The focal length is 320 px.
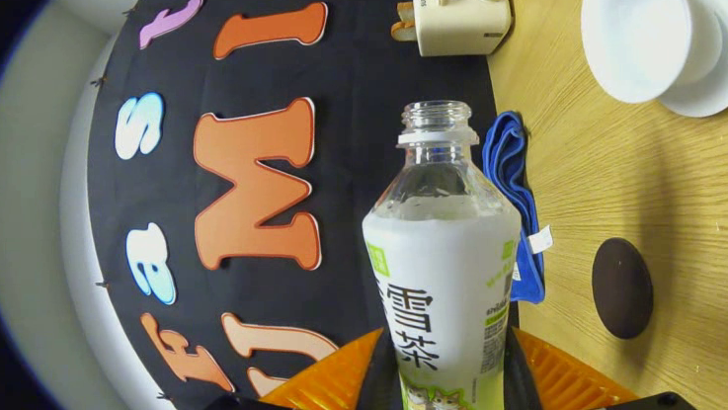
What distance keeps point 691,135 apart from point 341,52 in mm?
636

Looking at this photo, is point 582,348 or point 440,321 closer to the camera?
point 440,321

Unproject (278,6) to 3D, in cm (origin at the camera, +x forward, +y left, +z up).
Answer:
(62.0, 25.4, 54.1)

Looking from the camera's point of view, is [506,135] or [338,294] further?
[338,294]

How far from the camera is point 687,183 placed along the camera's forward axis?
101mm

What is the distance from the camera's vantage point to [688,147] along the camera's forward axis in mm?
96

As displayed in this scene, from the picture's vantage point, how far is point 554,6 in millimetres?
227

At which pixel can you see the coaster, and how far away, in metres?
(622, 287), 0.173 metres

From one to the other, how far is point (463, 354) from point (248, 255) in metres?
0.59

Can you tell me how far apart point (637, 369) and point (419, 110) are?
24.9 cm

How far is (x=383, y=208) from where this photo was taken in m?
0.10

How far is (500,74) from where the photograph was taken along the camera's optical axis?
1.622 feet

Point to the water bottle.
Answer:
(440,277)

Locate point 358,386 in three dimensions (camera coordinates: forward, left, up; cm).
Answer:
(9.3, 0.6, -7.1)

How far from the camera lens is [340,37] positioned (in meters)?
0.59

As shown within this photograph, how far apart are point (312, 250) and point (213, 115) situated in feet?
1.33

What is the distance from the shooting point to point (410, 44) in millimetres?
576

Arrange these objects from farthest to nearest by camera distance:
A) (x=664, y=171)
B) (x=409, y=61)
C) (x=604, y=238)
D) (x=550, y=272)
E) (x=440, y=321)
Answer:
(x=409, y=61) → (x=550, y=272) → (x=604, y=238) → (x=664, y=171) → (x=440, y=321)

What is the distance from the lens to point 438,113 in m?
0.10
